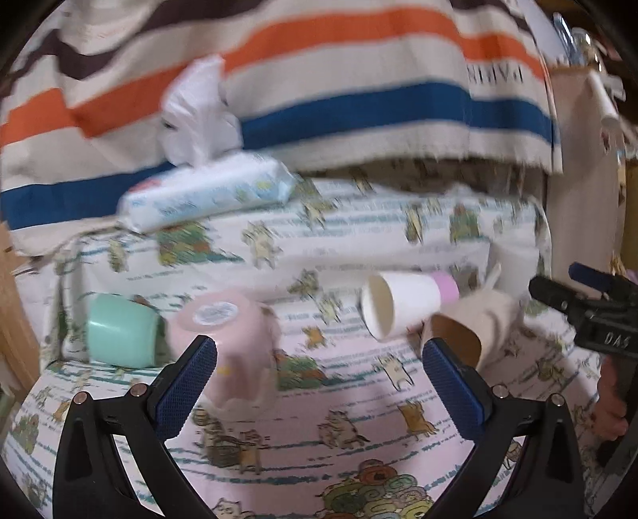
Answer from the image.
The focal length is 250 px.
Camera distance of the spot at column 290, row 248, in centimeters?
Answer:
28
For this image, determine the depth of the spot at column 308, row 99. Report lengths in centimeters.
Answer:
28
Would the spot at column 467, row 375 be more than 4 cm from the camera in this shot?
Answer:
Yes
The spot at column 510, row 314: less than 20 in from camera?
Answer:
Yes
